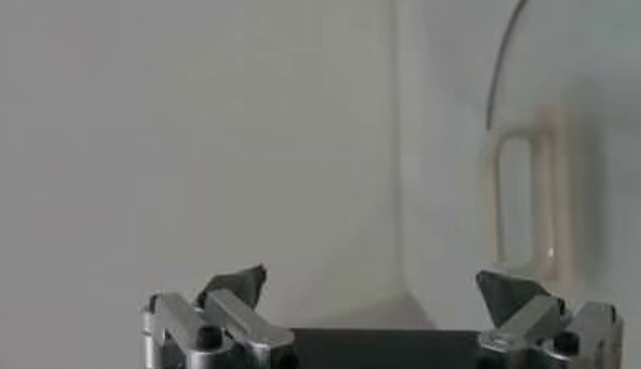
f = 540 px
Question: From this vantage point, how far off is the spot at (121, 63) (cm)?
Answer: 68.7 centimetres

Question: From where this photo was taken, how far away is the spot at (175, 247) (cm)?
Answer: 73.9 centimetres

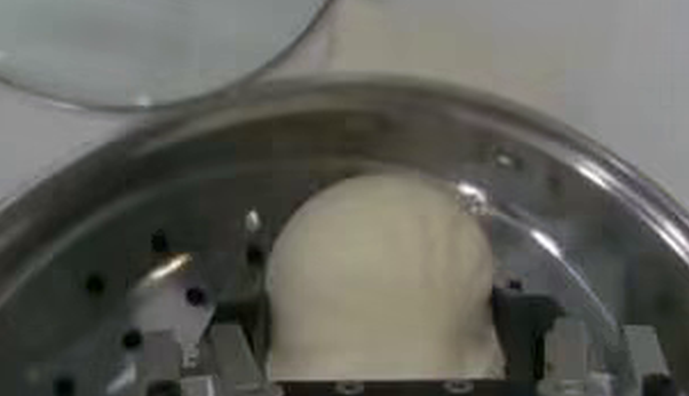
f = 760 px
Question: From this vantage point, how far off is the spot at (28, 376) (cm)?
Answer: 24.4 centimetres

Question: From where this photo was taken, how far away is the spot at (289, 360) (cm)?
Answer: 21.4 centimetres

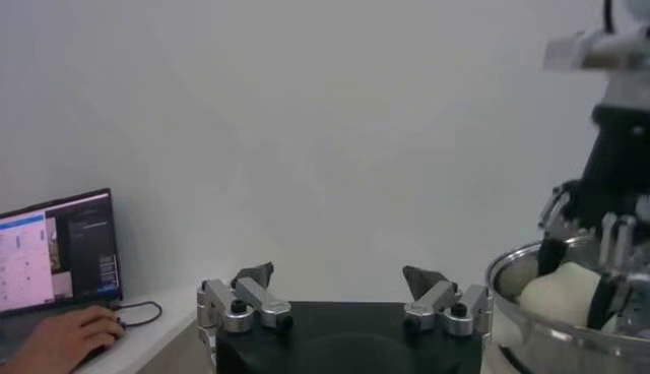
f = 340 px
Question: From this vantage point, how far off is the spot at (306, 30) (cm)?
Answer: 68.1 centimetres

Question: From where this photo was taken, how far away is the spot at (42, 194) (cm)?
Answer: 80.2 centimetres

